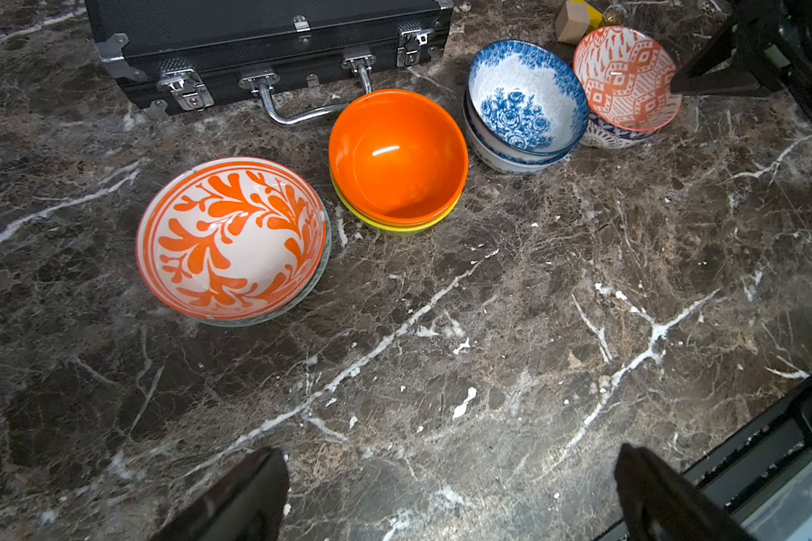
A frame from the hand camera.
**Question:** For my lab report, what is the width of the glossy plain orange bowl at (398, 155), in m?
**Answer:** 0.111

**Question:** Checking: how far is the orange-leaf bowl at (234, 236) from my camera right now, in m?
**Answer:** 0.271

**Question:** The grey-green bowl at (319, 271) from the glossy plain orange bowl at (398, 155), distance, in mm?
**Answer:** 130

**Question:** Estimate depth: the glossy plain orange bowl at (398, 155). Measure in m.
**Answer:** 0.313

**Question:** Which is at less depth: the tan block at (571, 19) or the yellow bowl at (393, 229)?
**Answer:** yellow bowl

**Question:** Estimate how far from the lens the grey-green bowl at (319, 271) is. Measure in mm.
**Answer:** 239

